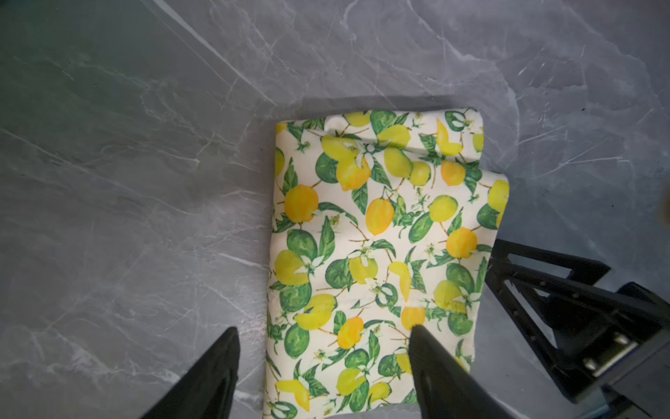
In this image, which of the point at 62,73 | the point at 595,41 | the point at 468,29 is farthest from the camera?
the point at 595,41

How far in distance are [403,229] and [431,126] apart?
78 mm

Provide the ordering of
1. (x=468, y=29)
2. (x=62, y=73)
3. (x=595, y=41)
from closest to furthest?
(x=62, y=73) < (x=468, y=29) < (x=595, y=41)

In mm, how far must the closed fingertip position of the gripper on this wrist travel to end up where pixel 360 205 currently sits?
85

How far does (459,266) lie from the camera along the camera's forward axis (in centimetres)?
18.7

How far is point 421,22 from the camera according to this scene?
0.20m

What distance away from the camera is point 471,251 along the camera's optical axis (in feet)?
0.61

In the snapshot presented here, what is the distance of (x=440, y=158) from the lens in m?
0.19

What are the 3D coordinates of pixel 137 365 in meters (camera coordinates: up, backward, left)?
(-0.110, -0.172, 0.139)

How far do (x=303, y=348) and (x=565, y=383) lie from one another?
0.527 feet

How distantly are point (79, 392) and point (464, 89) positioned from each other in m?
0.38

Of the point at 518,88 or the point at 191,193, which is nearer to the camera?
the point at 191,193

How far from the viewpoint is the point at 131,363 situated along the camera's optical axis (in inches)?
6.73

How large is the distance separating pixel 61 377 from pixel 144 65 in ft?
0.69

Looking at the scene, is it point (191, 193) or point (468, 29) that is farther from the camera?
point (468, 29)

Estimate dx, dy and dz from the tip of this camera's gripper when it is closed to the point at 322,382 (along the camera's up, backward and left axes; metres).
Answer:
(-0.073, -0.081, 0.002)

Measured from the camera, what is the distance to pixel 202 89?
16.8 centimetres

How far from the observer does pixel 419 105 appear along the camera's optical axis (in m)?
0.21

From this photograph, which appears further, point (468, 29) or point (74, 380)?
point (468, 29)

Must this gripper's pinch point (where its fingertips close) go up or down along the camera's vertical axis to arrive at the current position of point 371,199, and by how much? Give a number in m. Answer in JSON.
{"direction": "up", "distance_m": 0.054}

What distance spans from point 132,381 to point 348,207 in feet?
0.65

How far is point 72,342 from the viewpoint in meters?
0.16

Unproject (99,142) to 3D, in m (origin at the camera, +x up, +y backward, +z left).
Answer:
(0.039, -0.156, 0.152)

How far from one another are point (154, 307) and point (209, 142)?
0.12 m

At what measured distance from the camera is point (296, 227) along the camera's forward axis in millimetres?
155

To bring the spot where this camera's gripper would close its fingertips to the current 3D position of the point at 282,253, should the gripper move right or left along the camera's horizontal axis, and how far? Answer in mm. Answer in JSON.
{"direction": "left", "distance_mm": 29}

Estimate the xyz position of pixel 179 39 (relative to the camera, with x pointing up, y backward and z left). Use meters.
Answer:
(0.107, -0.162, 0.102)
